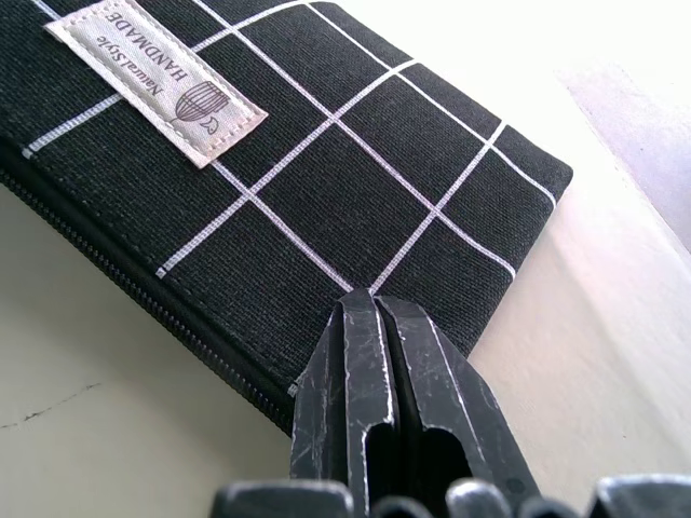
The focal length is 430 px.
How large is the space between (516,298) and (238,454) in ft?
0.31

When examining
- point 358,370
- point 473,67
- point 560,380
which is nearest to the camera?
point 358,370

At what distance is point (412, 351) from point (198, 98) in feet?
0.29

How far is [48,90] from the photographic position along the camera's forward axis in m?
0.10

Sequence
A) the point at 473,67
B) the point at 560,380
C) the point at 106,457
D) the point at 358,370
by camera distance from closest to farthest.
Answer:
the point at 358,370 < the point at 106,457 < the point at 560,380 < the point at 473,67

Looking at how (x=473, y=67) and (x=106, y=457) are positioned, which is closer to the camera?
(x=106, y=457)

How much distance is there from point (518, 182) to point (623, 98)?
12.5cm

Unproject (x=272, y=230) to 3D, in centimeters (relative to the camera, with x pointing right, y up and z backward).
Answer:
(-1.6, 0.7, -10.4)

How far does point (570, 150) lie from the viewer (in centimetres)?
17.9

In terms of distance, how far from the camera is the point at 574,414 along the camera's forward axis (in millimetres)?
119

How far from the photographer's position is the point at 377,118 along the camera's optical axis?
5.09 inches

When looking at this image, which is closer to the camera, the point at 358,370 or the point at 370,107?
the point at 358,370

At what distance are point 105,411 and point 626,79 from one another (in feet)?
0.88

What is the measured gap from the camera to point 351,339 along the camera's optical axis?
71 millimetres

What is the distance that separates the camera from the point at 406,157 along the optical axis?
126 mm

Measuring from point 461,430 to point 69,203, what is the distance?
91mm

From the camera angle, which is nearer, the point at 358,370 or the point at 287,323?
the point at 358,370

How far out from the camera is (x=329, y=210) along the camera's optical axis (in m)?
0.11

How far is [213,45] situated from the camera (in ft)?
0.40

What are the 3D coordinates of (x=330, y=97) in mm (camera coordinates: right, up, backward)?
(-3, 49, -127)

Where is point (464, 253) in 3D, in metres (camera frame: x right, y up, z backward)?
(0.035, 0.002, -0.118)

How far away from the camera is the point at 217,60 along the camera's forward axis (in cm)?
12.1
